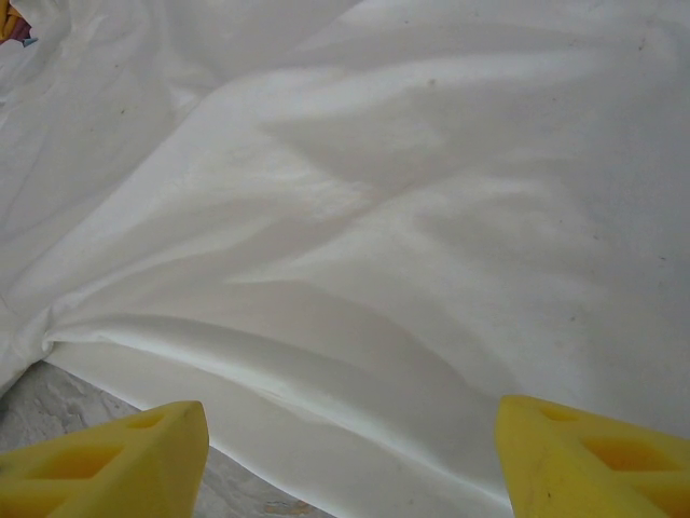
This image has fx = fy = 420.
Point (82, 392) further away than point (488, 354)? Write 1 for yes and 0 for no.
1
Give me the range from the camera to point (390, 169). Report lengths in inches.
That's 8.9 inches.
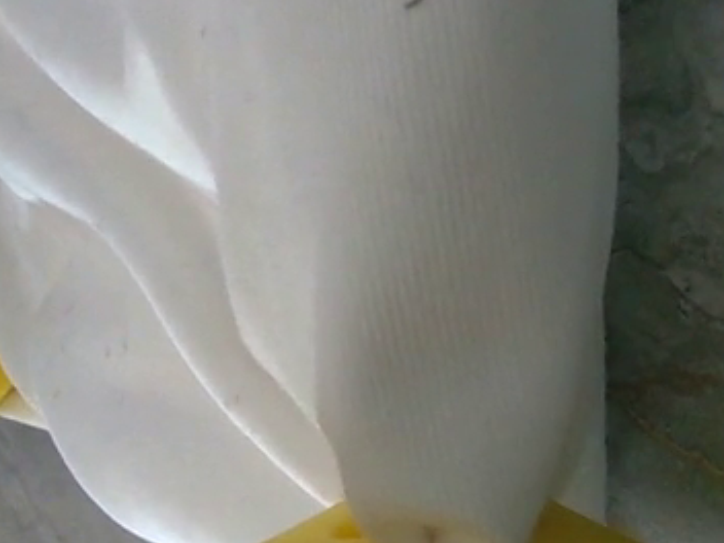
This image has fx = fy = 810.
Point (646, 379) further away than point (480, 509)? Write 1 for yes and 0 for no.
1
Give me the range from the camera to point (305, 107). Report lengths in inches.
That's 3.1 inches.
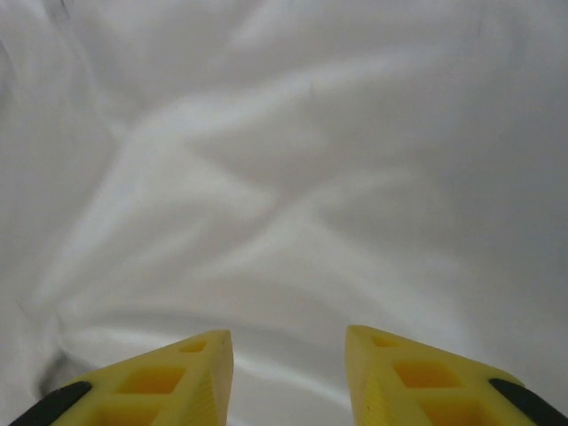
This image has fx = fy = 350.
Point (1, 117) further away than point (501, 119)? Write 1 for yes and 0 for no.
1
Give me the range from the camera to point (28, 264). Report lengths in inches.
That's 12.9 inches.
